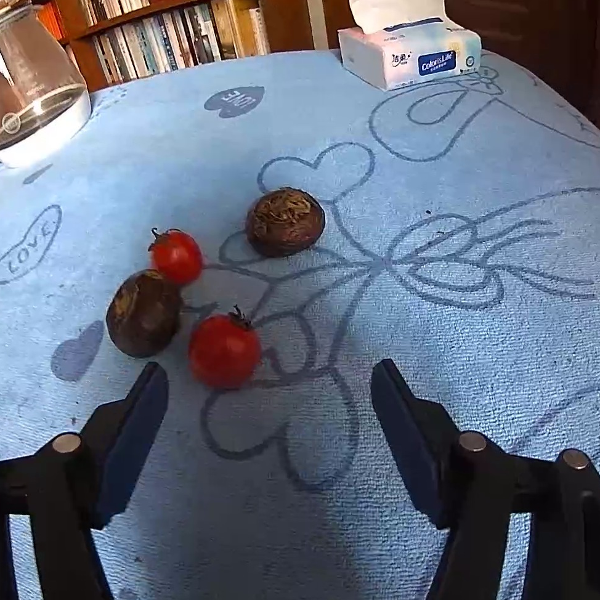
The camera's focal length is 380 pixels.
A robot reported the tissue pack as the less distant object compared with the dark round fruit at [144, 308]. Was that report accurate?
No

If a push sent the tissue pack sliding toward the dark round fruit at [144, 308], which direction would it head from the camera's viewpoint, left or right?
Left

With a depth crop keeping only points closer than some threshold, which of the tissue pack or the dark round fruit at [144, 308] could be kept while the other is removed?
The dark round fruit

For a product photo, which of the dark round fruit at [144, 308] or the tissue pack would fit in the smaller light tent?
The dark round fruit

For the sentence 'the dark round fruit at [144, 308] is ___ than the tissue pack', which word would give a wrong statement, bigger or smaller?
Bigger

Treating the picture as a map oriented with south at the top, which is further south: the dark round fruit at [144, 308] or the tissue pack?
The tissue pack

